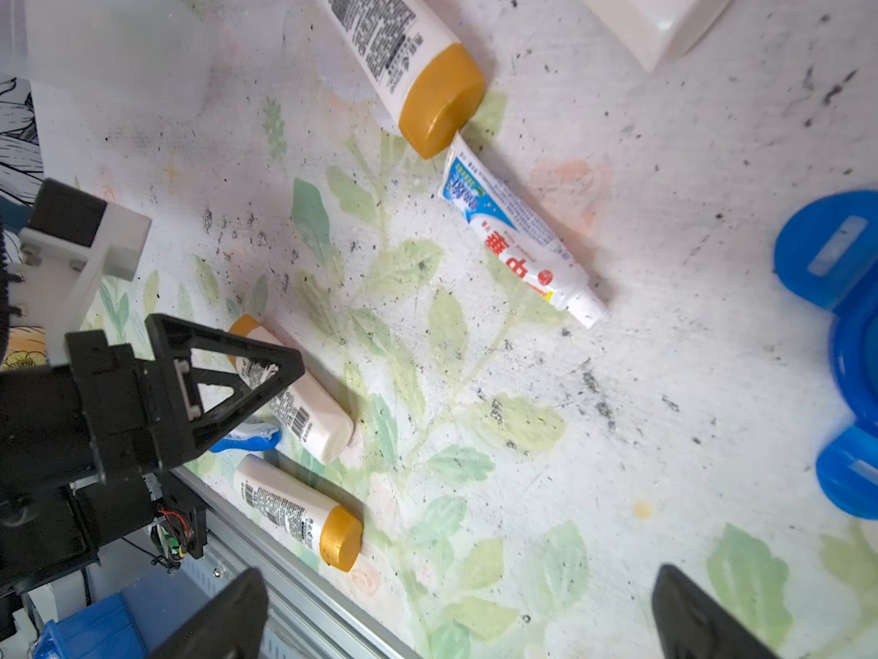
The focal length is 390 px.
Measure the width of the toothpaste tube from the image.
2.6 cm
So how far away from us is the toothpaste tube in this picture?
17.6 cm
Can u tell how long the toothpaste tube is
9.8 cm
